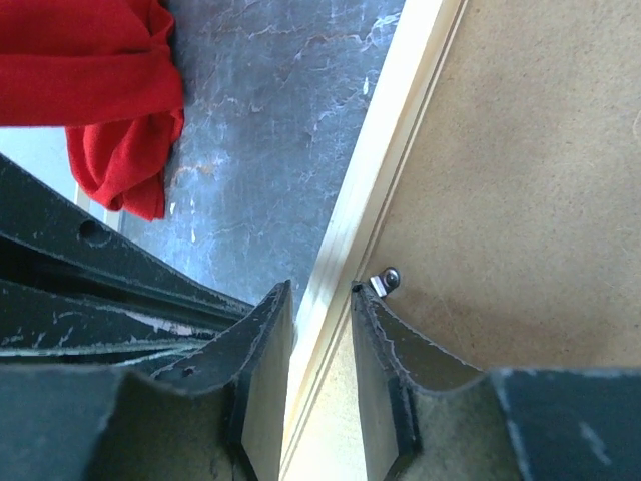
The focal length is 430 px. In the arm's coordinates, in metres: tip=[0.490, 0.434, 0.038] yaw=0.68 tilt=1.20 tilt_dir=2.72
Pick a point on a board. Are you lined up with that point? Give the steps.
Board: at (585, 180)
Spot straight below the gripper: (339, 290)
Offset right in the image ≈ 0.080 m
Offset up in the image ≈ 0.026 m
Image right, in the arm's axes = (cos(yaw), sin(yaw)) = (cos(0.68), sin(0.68)) = (0.778, 0.629)
Image up, in the arm's axes = (-sin(yaw), cos(yaw)) = (-0.629, 0.778)
Move = offset right × image right + offset up × image up = 0.080 × (0.778, 0.629) + 0.026 × (-0.629, 0.778) = (0.046, 0.071) m
Goal = tip + move = (0.490, 0.434) + (0.046, 0.071) = (0.536, 0.505) m
Distance to move = √(0.046² + 0.071²) = 0.085 m
Lined up (within 0.02 m)? 0.085 ≥ 0.02, so no
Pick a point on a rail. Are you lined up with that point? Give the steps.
Rail: at (395, 110)
Spot straight below the gripper: (339, 290)
Offset right in the image ≈ 0.032 m
Offset up in the image ≈ 0.055 m
Image right, in the arm's axes = (cos(yaw), sin(yaw)) = (cos(0.68), sin(0.68)) = (0.778, 0.629)
Image up, in the arm's axes = (-sin(yaw), cos(yaw)) = (-0.629, 0.778)
Move = offset right × image right + offset up × image up = 0.032 × (0.778, 0.629) + 0.055 × (-0.629, 0.778) = (-0.010, 0.063) m
Goal = tip + move = (0.490, 0.434) + (-0.010, 0.063) = (0.480, 0.497) m
Distance to move = √((-0.010)² + 0.063²) = 0.064 m
Lined up (within 0.02 m)? 0.064 ≥ 0.02, so no
